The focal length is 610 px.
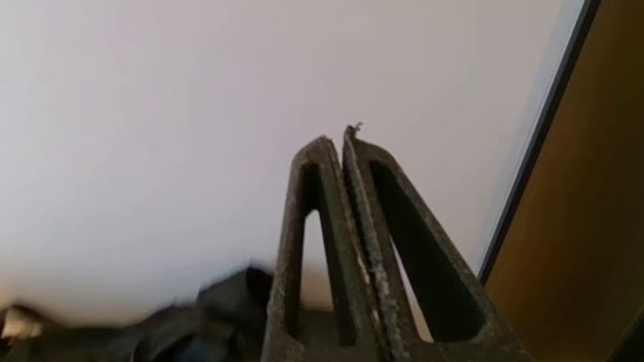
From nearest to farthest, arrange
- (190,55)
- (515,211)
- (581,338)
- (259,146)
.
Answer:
1. (190,55)
2. (259,146)
3. (515,211)
4. (581,338)

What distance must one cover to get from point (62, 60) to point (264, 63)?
18.6 centimetres

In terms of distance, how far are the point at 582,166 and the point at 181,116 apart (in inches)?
16.84

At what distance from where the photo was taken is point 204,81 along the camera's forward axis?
56.3 cm

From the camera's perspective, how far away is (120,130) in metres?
0.594

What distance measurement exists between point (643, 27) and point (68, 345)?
0.692 m

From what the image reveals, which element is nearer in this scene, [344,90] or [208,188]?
[344,90]

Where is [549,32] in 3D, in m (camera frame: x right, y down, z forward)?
(0.196, -0.129, 0.556)

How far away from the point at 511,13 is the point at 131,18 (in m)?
0.327

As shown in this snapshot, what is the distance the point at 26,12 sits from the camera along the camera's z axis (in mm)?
505

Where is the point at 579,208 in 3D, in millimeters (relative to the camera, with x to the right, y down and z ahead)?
(292, 33, 734)

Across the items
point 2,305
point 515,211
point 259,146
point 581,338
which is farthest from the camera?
point 581,338

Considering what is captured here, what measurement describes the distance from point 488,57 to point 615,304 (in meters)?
0.518

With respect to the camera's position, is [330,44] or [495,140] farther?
[495,140]

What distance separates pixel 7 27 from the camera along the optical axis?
1.677 ft

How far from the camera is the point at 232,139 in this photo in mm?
612

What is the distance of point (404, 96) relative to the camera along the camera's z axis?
1.935ft

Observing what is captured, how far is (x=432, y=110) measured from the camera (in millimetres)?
602

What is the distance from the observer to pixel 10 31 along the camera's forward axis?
1.687ft

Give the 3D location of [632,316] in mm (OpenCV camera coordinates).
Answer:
(452, 201, 944)

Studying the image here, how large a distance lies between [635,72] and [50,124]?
1.847ft

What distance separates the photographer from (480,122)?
0.617m

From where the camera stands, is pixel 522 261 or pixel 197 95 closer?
pixel 197 95
